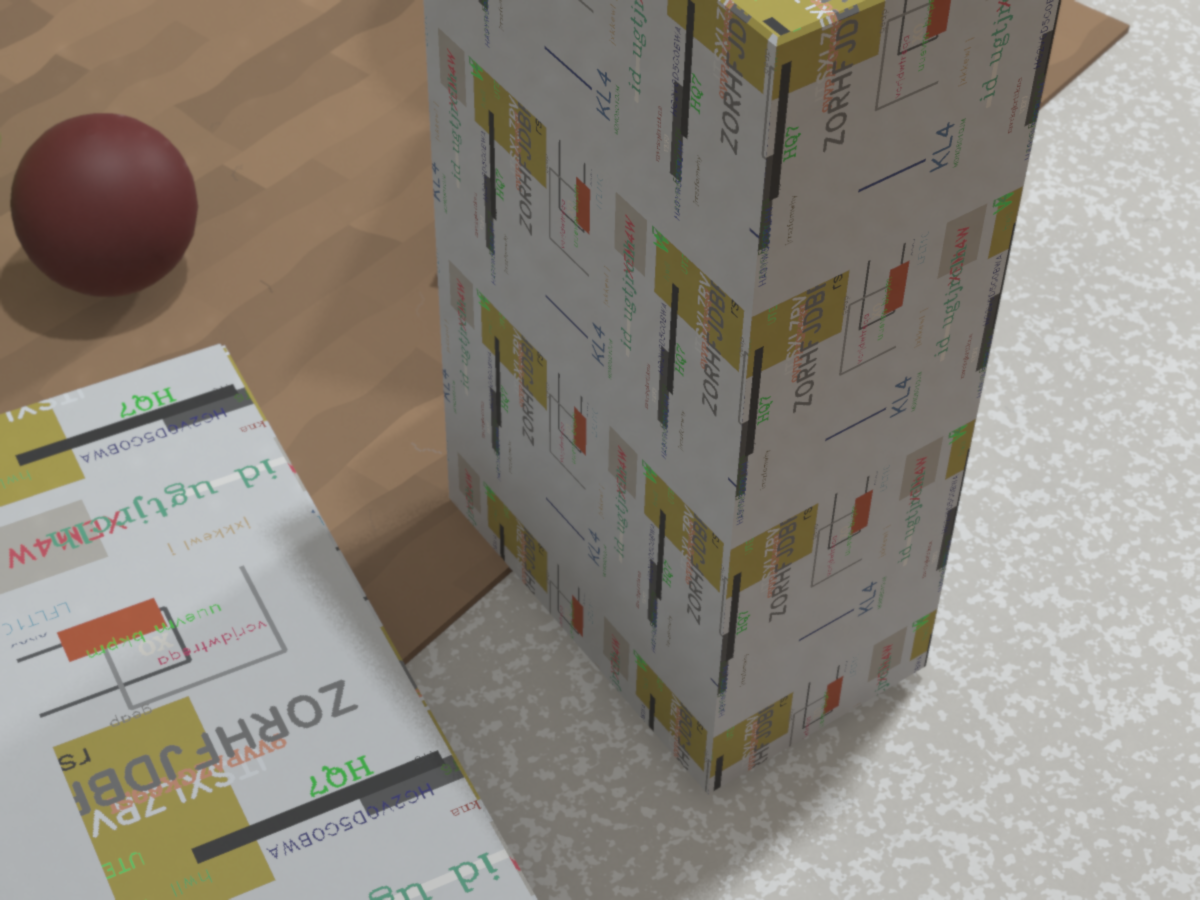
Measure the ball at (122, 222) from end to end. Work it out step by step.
Real size ≈ 4.3 cm
Edge pixels: (38, 138), (170, 270)
Apparent size = √((170 − 38)² + (270 − 138)²) = 187 px
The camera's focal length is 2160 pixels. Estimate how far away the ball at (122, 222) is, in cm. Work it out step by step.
Depth = focal length × real size ÷ apparent size = 2160 × 4.3 ÷ 187 = 49.7 cm
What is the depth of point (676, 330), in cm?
36.1
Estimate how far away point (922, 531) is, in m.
0.417
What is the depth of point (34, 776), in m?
0.412
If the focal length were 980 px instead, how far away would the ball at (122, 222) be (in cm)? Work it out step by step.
Depth = focal length × real size ÷ apparent size = 980 × 4.3 ÷ 187 = 22.5 cm
